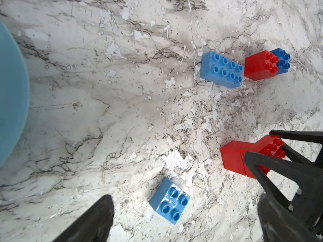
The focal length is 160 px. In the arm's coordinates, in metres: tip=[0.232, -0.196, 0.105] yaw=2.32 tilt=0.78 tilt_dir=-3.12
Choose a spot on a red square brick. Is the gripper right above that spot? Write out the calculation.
Red square brick: pixel (261, 65)
Spot straight below the gripper: (135, 166)
Offset right in the image ≈ 0.186 m
Offset up in the image ≈ 0.133 m
Image right, in the arm's axes = (cos(yaw), sin(yaw)) = (cos(2.32), sin(2.32)) = (-0.681, 0.732)
Image up, in the arm's axes = (-sin(yaw), cos(yaw)) = (-0.732, -0.681)
Move = offset right × image right + offset up × image up = 0.186 × (-0.681, 0.732) + 0.133 × (-0.732, -0.681) = (-0.224, 0.046) m
Goal = tip + move = (0.232, -0.196) + (-0.224, 0.046) = (0.008, -0.150) m
Length of the move = √((-0.224)² + 0.046²) = 0.229 m
Lined up (within 0.02 m)? 0.229 ≥ 0.02, so no
